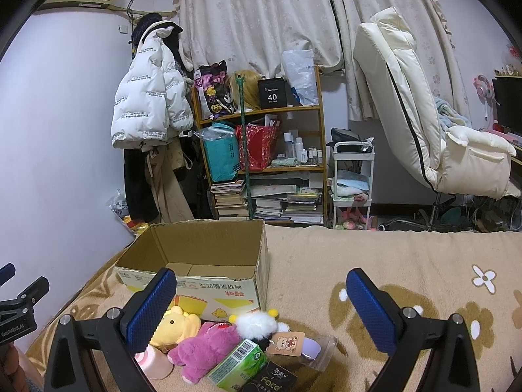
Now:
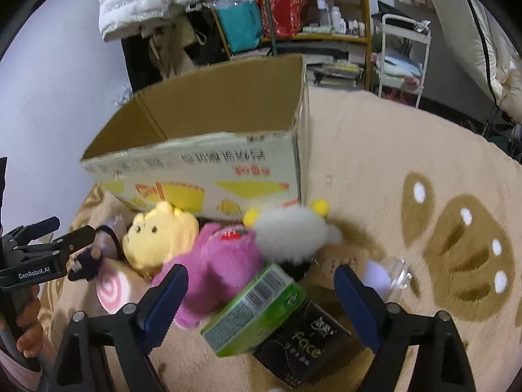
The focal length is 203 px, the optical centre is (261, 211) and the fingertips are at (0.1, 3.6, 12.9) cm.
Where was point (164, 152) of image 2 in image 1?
[190, 281]
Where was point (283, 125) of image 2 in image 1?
[248, 275]
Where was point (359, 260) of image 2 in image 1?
[299, 338]
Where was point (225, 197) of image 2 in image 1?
[218, 307]
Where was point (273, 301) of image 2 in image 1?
[247, 355]
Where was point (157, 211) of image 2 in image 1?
[172, 312]
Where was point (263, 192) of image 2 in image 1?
[240, 304]
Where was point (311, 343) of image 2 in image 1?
[273, 382]
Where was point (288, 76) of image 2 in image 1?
[252, 240]
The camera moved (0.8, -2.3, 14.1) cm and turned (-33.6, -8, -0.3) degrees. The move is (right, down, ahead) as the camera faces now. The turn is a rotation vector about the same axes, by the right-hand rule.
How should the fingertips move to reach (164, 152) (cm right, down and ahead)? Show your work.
Match in image 1: (190, 281)
Lens distortion: large, but it mostly cancels out here
With the camera's turn undone = (190, 281) rotated by (33.6, 8, 0.3) degrees = (222, 157)
Shift in x = 222 - 164 = 58 px
Pixels from centre = 222 - 261 = -39 px
Depth = (focal length * move right - pixels from centre * move ahead) / shift = (203 * 0.8 - (-39) * 14.1) / 58 = (162.4 - (-549.9)) / 58 = 712.3 / 58 = 12.3 cm
Right of the camera ≈ -6.6 cm
Down from the camera ≈ -4.0 cm
Offset = (right, down, depth) - fingertips = (-6.6, -4.0, 12.3) - (0.1, 3.6, 12.9) = (-6.7, -7.6, -0.6) cm
Between the fingers? no
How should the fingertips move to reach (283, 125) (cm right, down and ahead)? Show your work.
Match in image 1: (248, 275)
Lens distortion: too large to triangulate
Depth by eye ≈ 25.2 cm
Right of the camera ≈ 3.0 cm
Down from the camera ≈ -11.4 cm
Offset = (right, down, depth) - fingertips = (3.0, -11.4, 25.2) - (0.1, 3.6, 12.9) = (2.9, -15.0, 12.3) cm
Between the fingers? no
